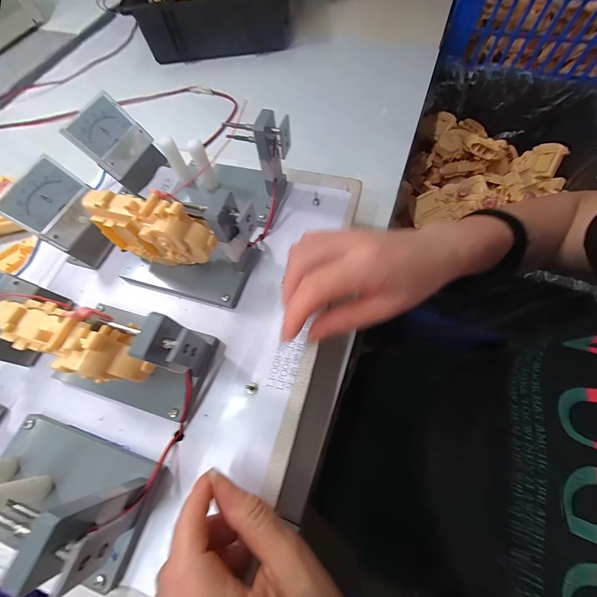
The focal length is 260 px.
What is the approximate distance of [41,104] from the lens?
1.846 ft

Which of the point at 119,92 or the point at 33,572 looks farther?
the point at 119,92

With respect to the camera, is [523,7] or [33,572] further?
[523,7]

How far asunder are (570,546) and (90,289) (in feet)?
1.333

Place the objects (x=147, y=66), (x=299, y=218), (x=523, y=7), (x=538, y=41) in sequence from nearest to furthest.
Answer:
1. (x=299, y=218)
2. (x=147, y=66)
3. (x=538, y=41)
4. (x=523, y=7)

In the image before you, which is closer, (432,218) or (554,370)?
(554,370)

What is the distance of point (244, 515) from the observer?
0.488 ft

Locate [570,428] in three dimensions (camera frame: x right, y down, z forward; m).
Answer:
(0.175, 0.084, 0.168)

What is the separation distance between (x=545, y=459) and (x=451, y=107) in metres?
0.806

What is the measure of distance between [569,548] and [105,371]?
0.287 metres

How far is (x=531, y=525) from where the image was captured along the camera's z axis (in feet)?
0.554

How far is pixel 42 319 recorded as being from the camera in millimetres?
161

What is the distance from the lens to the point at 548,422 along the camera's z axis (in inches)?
7.07

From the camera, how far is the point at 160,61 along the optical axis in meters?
0.557

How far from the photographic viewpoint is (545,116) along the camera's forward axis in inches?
25.16

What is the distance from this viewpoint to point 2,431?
20.9 centimetres

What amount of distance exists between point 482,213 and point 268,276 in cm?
21.3

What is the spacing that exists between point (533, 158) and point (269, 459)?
0.830 m

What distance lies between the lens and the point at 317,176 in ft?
0.996

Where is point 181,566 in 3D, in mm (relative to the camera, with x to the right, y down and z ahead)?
(-53, 122, 119)

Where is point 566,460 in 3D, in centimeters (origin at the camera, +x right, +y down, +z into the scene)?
(17.0, 10.3, 16.5)

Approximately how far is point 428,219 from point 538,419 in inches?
18.75

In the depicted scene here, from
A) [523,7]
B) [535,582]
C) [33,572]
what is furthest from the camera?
[523,7]
